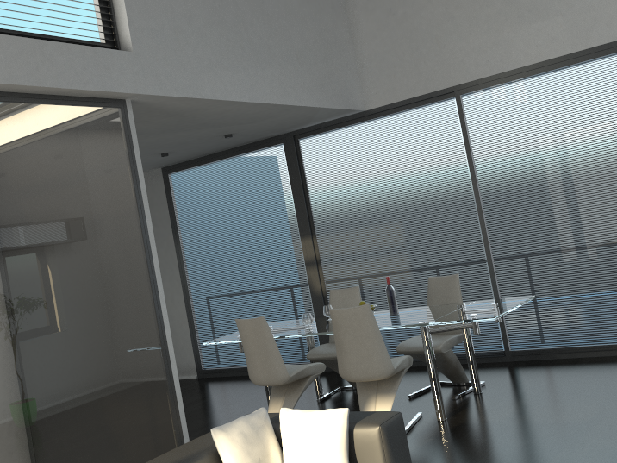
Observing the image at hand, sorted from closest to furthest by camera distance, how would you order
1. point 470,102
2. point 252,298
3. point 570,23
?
point 570,23
point 470,102
point 252,298

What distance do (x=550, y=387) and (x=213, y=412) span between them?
3.12 meters

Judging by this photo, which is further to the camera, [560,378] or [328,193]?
[328,193]

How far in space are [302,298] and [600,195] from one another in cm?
336

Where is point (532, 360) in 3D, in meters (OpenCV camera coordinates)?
(2.09, 1.20, 7.33)

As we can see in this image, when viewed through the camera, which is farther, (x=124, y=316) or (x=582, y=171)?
(x=582, y=171)

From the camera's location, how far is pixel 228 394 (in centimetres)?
821

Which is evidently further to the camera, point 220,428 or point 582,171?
point 582,171

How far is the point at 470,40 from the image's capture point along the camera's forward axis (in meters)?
7.36

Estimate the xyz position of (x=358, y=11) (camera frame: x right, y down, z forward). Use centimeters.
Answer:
(52, -230, 796)

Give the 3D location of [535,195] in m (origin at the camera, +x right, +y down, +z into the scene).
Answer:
(2.09, -0.34, 7.18)

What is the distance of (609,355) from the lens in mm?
6987

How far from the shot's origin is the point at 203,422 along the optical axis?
705 cm

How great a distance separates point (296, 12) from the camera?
716 cm

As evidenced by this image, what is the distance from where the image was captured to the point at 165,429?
5180 mm

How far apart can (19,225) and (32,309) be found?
0.50m

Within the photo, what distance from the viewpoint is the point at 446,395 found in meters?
6.55

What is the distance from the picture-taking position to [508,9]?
23.4 ft

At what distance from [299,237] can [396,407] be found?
9.00ft

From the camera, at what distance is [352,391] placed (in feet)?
23.9

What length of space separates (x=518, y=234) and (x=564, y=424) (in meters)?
2.46

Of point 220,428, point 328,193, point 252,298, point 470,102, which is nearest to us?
point 220,428

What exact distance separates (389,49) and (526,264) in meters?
2.53
